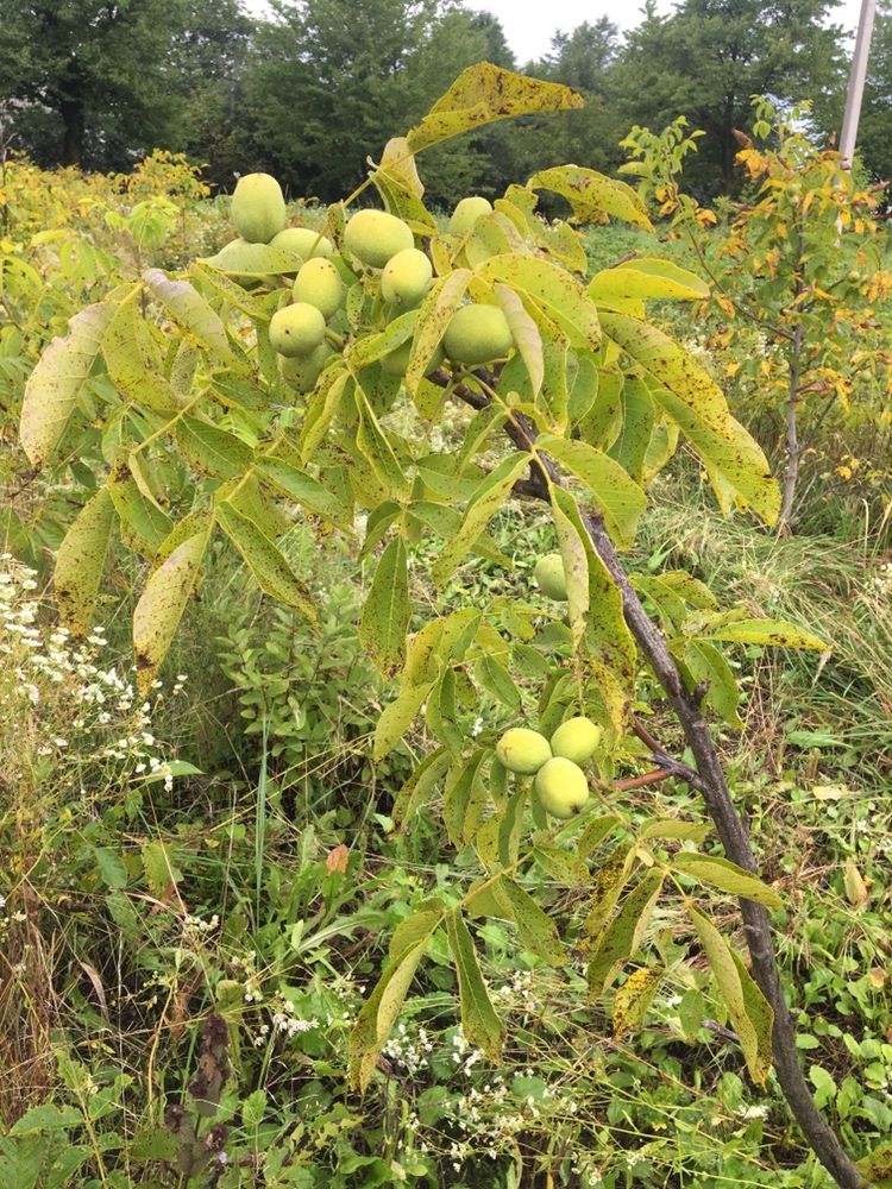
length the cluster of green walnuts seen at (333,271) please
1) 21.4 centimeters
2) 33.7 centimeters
1) 21.4 centimeters
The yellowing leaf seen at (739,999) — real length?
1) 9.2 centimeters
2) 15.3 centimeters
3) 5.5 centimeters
2) 15.3 centimeters
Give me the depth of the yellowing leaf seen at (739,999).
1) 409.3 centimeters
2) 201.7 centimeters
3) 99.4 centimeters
3) 99.4 centimeters
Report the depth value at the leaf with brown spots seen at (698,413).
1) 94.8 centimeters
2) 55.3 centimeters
1) 94.8 centimeters
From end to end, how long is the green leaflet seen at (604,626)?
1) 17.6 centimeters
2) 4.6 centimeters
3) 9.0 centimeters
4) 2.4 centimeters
1) 17.6 centimeters
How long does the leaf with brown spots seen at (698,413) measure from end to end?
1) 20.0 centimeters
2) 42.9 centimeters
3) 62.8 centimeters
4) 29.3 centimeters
1) 20.0 centimeters
